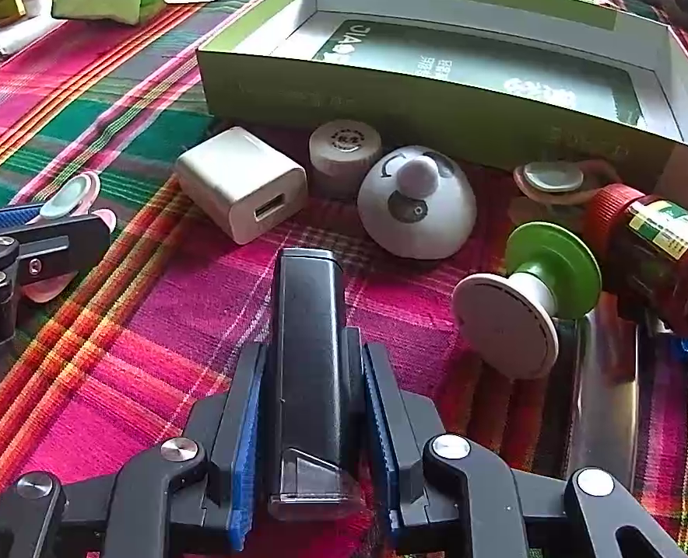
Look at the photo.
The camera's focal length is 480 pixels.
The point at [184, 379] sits 13.3cm from the camera.
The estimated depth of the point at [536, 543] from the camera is 7.0cm.
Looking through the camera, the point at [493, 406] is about 12.5cm away.
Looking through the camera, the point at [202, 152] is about 16.6cm away.
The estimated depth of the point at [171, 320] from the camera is 14.5cm.
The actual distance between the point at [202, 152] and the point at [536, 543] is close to 15.9cm.
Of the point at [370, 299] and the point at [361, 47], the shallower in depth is the point at [370, 299].
